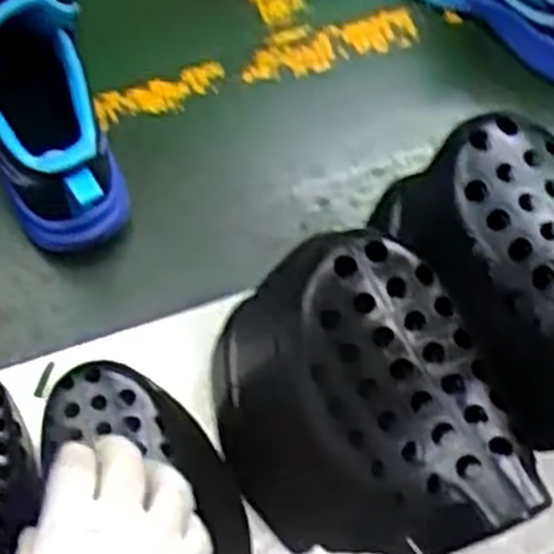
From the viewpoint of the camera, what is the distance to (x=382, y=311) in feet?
1.445

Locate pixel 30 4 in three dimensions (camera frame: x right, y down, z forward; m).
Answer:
(-0.156, -0.171, 0.617)

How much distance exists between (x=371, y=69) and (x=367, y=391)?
430 millimetres

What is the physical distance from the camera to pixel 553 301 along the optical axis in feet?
1.428

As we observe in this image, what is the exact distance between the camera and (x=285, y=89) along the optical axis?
803 millimetres

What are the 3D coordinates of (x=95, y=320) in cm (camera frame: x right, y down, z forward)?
(-13.1, 3.2, 69.0)

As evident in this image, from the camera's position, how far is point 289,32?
31.53 inches

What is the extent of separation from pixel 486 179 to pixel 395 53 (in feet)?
1.225

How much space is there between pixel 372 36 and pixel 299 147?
0.106 m

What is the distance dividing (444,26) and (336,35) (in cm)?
9.0

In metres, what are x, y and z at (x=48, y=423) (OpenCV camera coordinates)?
(-0.122, 0.078, 0.502)

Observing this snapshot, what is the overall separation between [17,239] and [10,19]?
170mm

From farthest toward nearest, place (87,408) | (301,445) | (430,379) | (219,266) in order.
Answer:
(219,266) → (301,445) → (87,408) → (430,379)

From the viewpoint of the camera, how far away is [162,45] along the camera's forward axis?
105.1cm

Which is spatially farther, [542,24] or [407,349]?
[542,24]

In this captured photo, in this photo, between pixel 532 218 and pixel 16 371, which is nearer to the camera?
pixel 532 218

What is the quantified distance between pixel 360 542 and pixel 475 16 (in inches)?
18.75

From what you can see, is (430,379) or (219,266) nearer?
(430,379)

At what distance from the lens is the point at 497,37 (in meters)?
0.808

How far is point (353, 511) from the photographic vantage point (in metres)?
0.515

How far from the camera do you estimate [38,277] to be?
70.7 centimetres

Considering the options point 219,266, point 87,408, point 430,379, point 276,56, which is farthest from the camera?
point 276,56

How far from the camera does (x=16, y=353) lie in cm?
66.3
